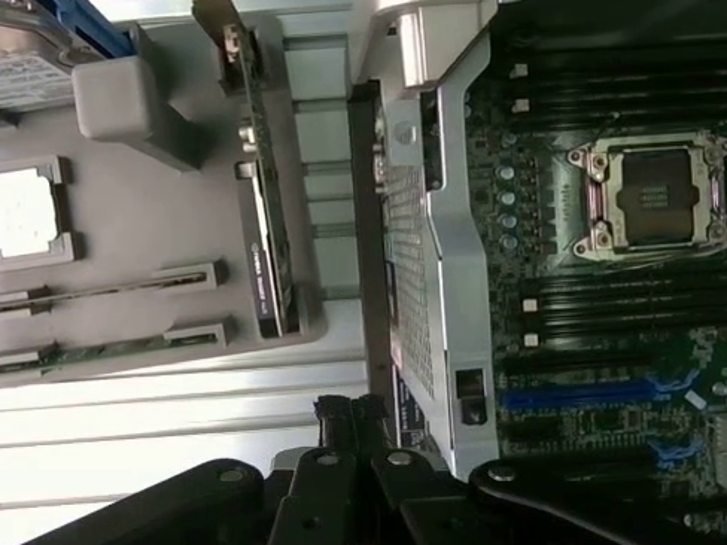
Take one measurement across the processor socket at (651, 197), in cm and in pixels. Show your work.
Actual size ≈ 8.4 cm
Edges: (587, 201), (723, 193)
Size in pixels = sqrt((723 - 587)^2 + (201 - 193)^2) = 136 px
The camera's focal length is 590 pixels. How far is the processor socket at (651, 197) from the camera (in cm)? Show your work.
Depth = focal length * actual size / size in pixels = 590 * 8.4 / 136 = 36.4 cm
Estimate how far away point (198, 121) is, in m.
0.362
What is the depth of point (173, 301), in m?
0.362
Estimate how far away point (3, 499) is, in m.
0.375
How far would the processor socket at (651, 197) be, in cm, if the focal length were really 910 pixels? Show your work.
Depth = focal length * actual size / size in pixels = 910 * 8.4 / 136 = 56.2 cm
